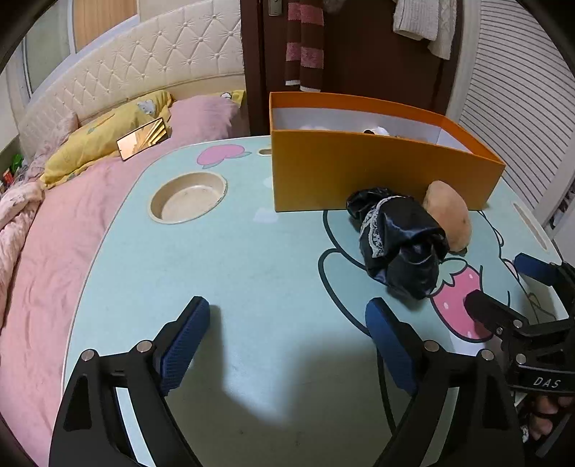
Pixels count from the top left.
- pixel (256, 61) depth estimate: 59.7 centimetres
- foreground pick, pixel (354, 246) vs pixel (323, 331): pixel (323, 331)
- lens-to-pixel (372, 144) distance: 12.8 centimetres
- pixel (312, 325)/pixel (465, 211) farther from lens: pixel (465, 211)
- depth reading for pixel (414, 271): 9.4 centimetres
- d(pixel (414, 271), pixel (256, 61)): 81.3 centimetres
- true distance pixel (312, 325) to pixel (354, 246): 6.5 centimetres
